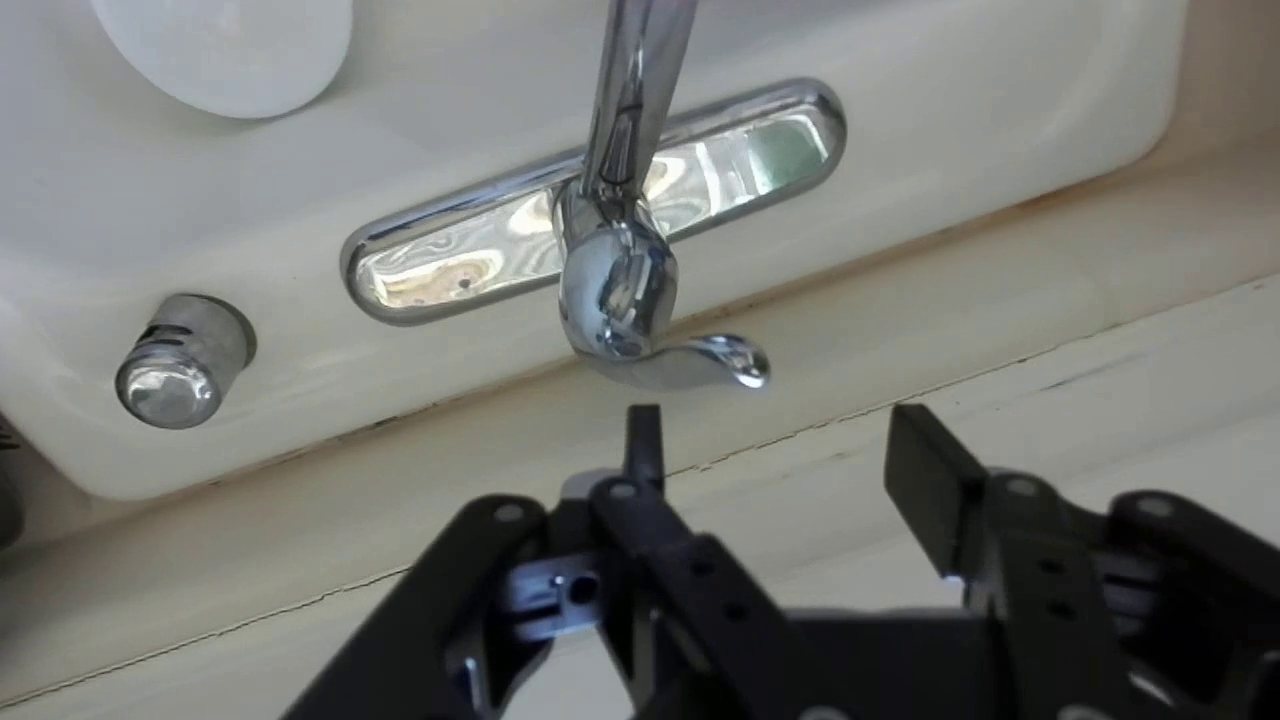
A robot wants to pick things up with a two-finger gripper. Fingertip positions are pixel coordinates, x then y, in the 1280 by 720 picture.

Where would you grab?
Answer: [[120, 318], [256, 392]]

